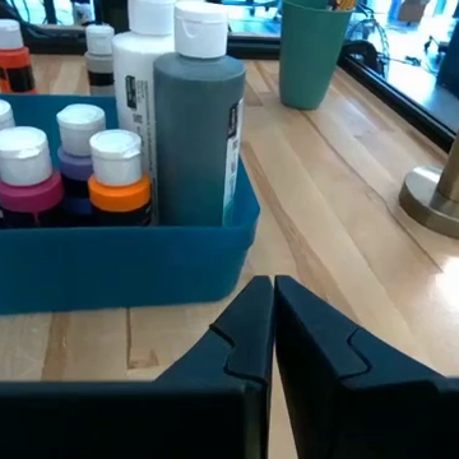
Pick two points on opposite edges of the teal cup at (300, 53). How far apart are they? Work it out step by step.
Real size ~ 7.0 cm
Opposite edges: (280, 52), (338, 56)
Size in the image = sqrt((338 - 280)**2 + (56 - 52)**2) = 58 px
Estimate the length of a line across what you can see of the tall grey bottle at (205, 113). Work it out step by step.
Real size ~ 4.6 cm
Opposite edges: (156, 113), (241, 113)
Size in the image = 241 - 156 = 85 px
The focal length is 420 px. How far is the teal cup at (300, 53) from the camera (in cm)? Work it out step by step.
Depth = focal length * real size / size in the image = 420 * 7.0 / 58 = 50.7 cm
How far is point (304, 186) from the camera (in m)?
0.39
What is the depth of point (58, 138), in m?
0.35
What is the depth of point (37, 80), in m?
0.56
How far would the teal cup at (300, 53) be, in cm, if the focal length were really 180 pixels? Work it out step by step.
Depth = focal length * real size / size in the image = 180 * 7.0 / 58 = 21.7 cm
